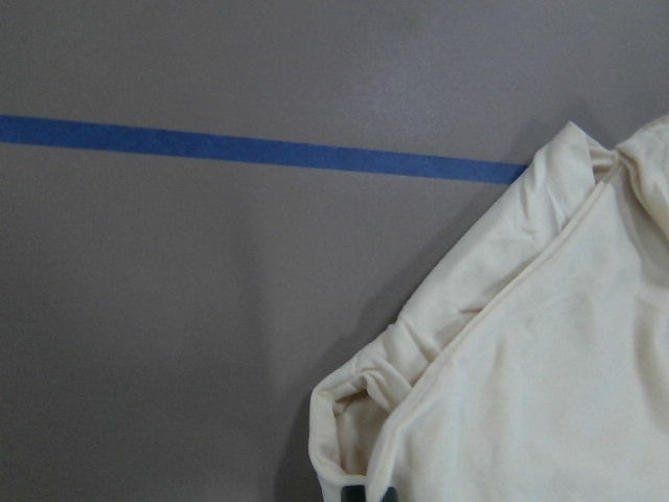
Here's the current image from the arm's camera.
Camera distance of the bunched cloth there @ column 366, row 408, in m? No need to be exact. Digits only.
0.17

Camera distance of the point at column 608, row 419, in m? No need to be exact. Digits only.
0.20

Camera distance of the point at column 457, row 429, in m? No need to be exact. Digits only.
0.17

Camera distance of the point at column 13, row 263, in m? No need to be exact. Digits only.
0.16

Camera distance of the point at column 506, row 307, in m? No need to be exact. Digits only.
0.18

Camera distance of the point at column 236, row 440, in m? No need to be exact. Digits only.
0.17

